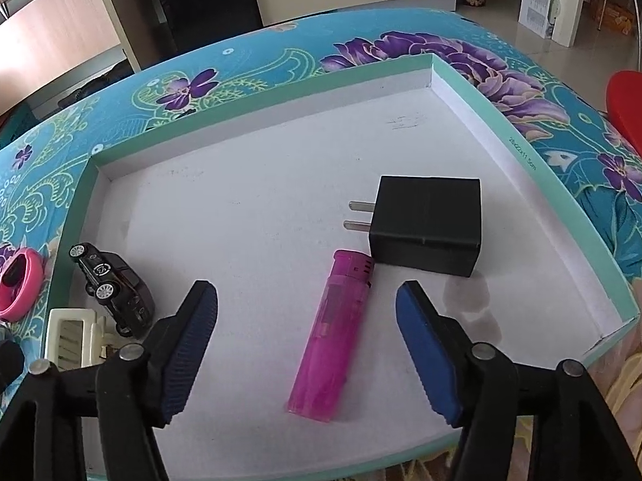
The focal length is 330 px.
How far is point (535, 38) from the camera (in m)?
1.144
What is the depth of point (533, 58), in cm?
104.2
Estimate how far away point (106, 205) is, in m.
0.230
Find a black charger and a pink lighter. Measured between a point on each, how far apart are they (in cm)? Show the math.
Black charger: at (427, 224), depth ≈ 14.0 cm
Pink lighter: at (332, 341), depth ≈ 13.3 cm
Gap in the image plane ≈ 6.5 cm
Depth gap = 14.0 - 13.3 = 0.7 cm
Straight-line distance = √(gap in the image plane² + depth gap²) = √(6.5² + 0.7²) = 6.5 cm
